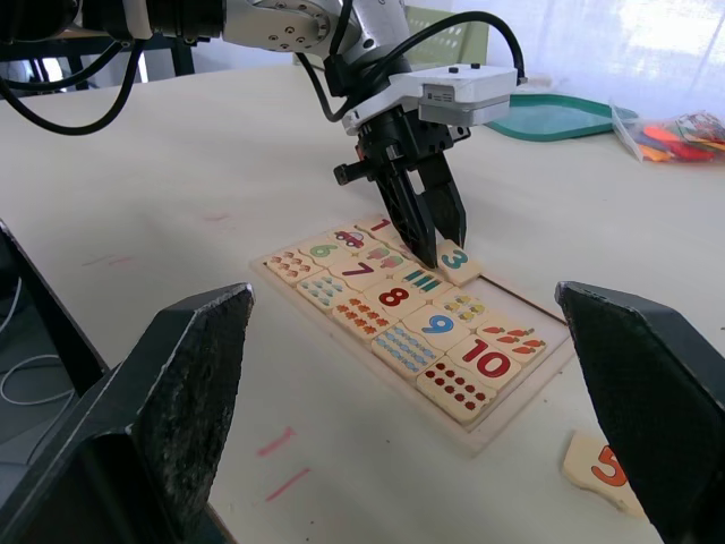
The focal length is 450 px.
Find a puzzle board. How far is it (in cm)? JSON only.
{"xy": [451, 337], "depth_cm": 26.7}
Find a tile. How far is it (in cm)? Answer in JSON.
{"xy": [446, 384], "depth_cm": 23.7}
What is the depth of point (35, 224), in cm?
35.3
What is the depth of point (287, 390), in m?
0.231
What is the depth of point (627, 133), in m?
0.583
